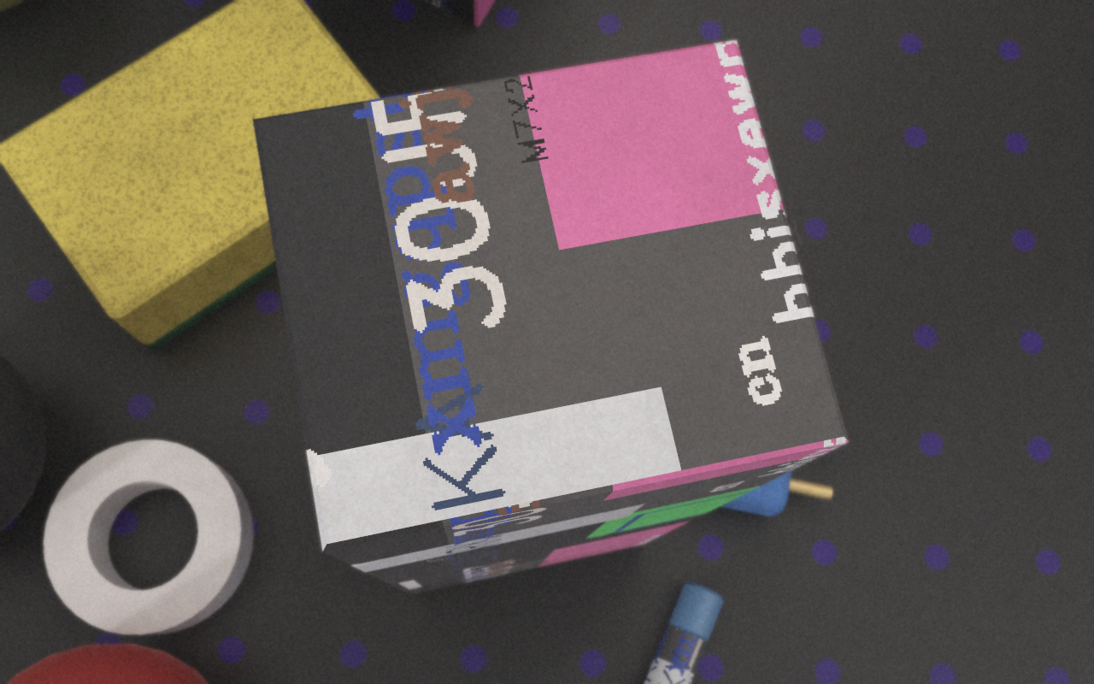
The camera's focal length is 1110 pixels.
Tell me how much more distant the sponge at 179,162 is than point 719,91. 16.5 cm.
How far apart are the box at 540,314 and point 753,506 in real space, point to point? 20.1 cm.
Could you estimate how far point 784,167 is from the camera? 38.9 cm.
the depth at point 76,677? 28.0 cm.
